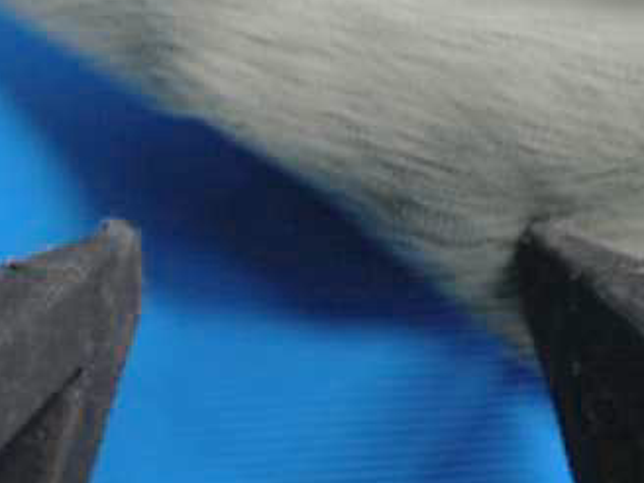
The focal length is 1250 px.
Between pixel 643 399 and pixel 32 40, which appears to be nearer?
pixel 643 399

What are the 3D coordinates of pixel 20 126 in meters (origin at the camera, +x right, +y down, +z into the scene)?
(-0.038, -0.015, 0.158)

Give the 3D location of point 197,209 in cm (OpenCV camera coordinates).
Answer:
(-1.5, -0.4, 15.4)

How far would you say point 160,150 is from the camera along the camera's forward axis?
157 mm

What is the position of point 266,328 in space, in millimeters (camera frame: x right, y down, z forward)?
(-7, 10, 150)

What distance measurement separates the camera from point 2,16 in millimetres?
163

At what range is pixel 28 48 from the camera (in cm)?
16.1

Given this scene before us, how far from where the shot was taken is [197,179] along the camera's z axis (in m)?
0.156

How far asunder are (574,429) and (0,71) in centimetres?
8.4

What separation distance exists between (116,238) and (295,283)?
0.022 m

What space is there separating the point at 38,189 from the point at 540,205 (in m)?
0.063

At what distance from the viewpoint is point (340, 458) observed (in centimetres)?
14.7

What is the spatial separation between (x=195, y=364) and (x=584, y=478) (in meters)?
0.046

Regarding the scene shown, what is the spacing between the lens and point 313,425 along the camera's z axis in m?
0.147

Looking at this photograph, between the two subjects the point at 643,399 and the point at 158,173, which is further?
the point at 158,173

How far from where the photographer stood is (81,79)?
16.0 centimetres

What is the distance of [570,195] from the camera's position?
15.9 centimetres

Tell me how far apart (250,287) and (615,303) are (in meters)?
0.048

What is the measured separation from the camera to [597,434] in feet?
0.437
